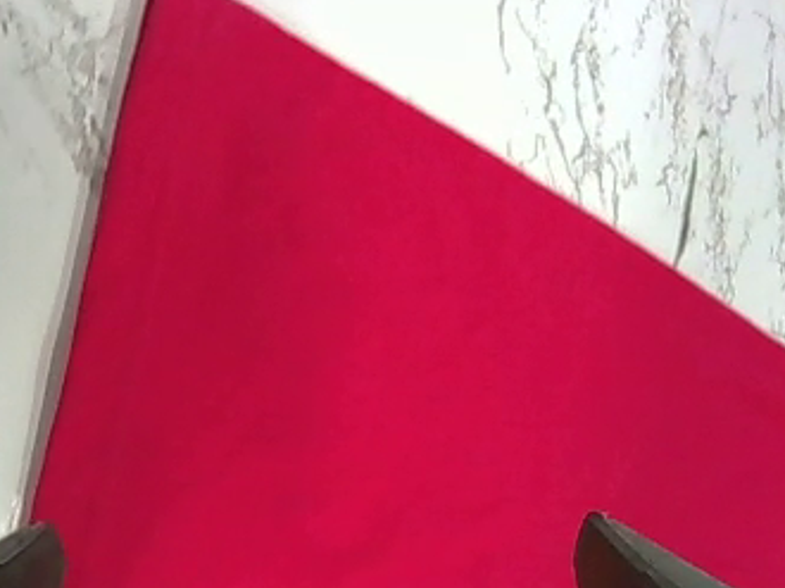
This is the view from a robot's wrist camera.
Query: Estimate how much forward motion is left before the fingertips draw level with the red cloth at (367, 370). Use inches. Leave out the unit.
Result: 5.0
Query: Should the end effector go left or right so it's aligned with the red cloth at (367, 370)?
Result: right
